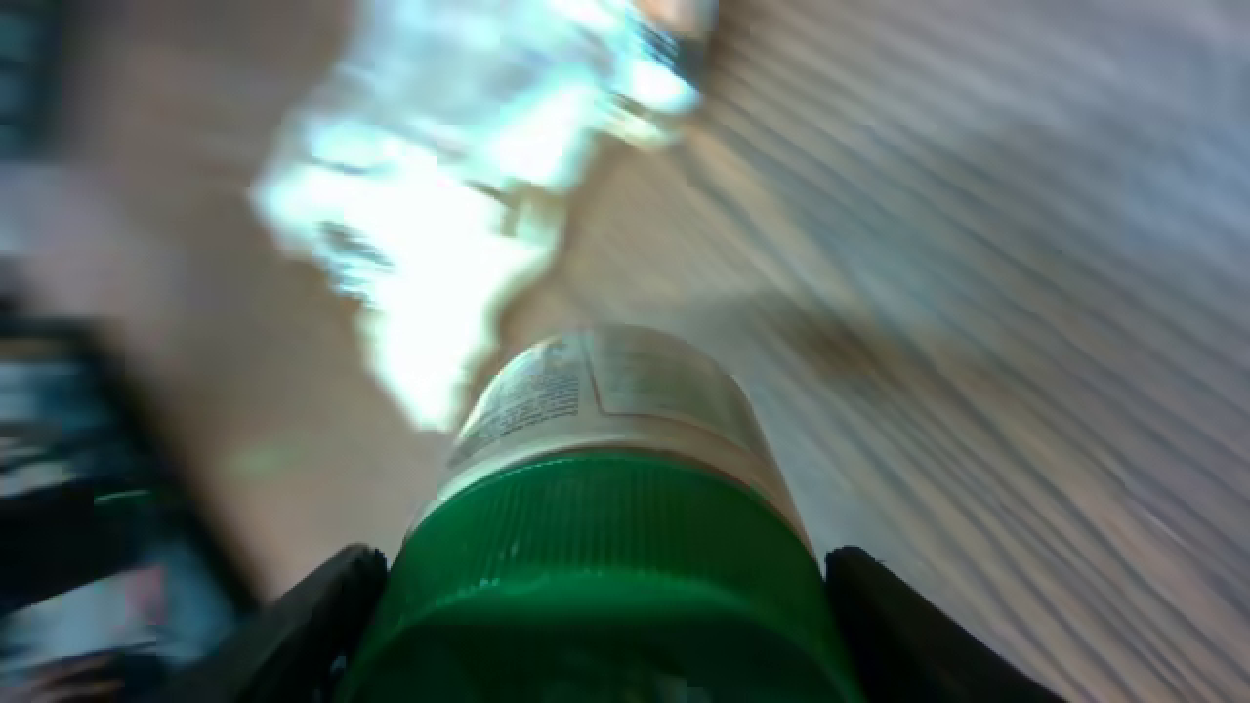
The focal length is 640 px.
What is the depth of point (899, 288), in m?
0.184
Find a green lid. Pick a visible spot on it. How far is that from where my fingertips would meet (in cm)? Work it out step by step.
Where the fingertips would meet: at (618, 581), depth ≈ 9.5 cm
Green lid: at (606, 578), depth ≈ 6.8 cm
Forward = object depth - fingertip depth = 6.8 - 9.5 = -2.7 cm
Right of the fingertips ≈ -0.1 cm
Down from the fingertips ≈ -1.0 cm
Distance = √(forward² + right² + down²) = √((-2.7)² + (-0.1)² + (-1.0)²) = 2.9 cm
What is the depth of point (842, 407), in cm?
19.7
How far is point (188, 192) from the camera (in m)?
0.369
